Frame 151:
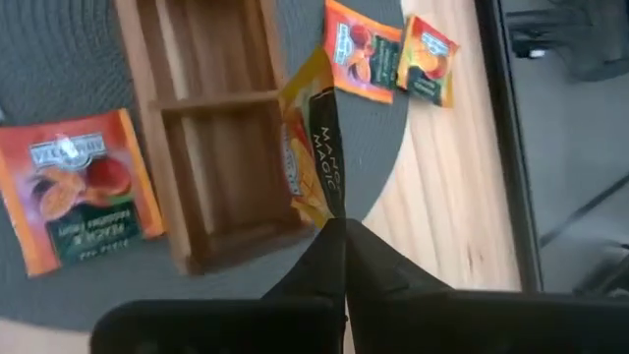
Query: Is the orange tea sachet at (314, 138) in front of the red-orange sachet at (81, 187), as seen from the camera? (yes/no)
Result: yes
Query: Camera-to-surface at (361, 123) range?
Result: ~26.9 cm
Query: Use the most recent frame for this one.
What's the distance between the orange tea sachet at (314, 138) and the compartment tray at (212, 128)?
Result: ~11.1 cm
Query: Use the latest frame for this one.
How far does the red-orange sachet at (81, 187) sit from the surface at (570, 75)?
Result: ~284.1 cm
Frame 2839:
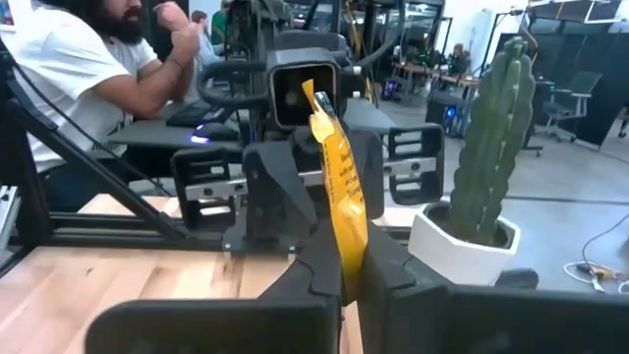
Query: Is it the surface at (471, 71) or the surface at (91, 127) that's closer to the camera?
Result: the surface at (91, 127)
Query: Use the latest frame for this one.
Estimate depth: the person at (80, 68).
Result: ~92.1 cm
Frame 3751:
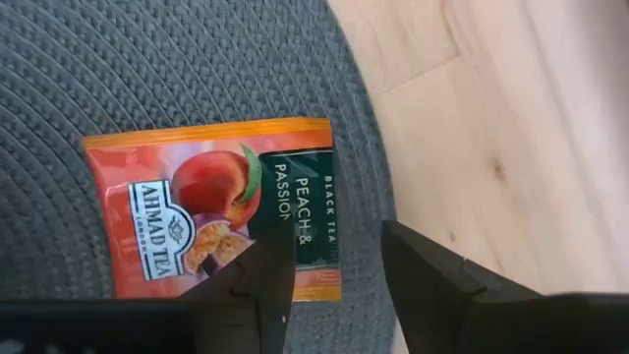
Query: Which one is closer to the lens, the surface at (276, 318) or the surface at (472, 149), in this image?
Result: the surface at (276, 318)
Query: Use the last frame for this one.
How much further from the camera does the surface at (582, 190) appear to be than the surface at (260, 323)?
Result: ~6.2 cm
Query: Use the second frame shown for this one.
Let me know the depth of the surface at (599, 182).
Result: ~359.4 cm
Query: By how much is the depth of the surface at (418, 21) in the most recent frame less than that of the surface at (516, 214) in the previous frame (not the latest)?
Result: 257.5 cm
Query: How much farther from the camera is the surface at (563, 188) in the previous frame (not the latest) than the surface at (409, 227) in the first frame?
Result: 300.8 cm
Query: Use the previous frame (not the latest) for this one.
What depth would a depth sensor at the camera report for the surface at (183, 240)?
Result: ~53.3 cm
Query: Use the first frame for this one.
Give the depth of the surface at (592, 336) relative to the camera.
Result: ~3.6 cm
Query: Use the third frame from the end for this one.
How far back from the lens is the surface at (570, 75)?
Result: ~216.1 cm
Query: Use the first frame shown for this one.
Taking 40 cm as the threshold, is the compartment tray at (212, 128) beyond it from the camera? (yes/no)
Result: no
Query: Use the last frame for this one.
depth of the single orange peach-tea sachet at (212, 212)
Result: ~10.3 cm
